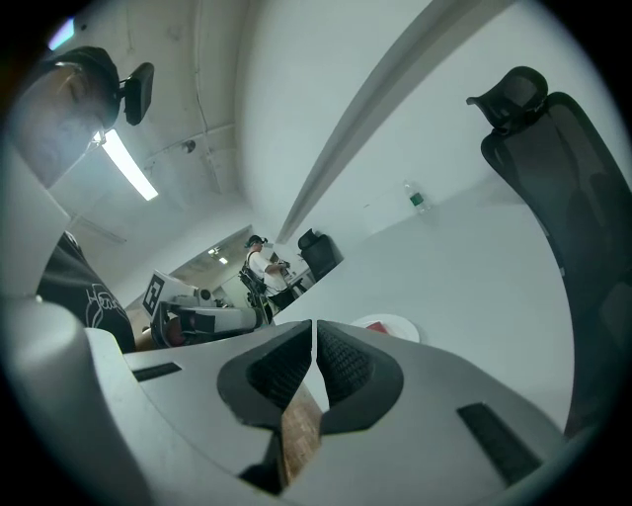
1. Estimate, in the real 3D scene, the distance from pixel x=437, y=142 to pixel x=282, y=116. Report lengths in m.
1.113
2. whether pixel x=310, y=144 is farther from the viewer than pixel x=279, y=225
no
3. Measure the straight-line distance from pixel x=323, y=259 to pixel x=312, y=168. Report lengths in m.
0.986
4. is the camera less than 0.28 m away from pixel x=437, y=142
no
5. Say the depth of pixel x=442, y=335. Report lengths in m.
0.156
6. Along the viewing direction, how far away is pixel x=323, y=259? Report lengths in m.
1.723
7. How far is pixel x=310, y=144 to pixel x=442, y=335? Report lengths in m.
1.210
